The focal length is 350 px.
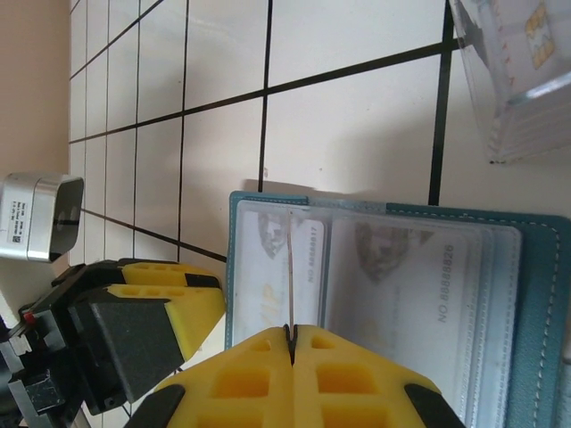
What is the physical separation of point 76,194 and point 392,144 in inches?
6.92

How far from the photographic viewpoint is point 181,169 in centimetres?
27.0

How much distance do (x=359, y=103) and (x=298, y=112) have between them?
3.7cm

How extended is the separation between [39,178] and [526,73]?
0.664 feet

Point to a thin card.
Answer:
[292, 267]

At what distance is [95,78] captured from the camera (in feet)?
1.464

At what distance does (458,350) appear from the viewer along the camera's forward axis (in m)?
0.118

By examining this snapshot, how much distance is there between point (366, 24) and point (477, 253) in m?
0.101

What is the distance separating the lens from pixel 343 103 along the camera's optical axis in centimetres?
15.4

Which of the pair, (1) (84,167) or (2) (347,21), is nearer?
(2) (347,21)

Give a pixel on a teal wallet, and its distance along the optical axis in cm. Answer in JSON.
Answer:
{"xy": [546, 295], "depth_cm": 10.0}

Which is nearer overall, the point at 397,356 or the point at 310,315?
the point at 397,356

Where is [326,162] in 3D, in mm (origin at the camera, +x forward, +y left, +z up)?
(162, -19, 25)

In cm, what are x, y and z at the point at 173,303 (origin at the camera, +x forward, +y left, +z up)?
(18.1, 5.8, -4.4)

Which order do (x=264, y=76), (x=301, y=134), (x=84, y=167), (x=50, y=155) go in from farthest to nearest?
(x=50, y=155), (x=84, y=167), (x=264, y=76), (x=301, y=134)

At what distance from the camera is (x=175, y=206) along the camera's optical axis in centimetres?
27.9

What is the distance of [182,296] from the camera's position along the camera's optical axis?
192mm

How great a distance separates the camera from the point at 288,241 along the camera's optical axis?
16.7cm

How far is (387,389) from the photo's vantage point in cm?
6.1
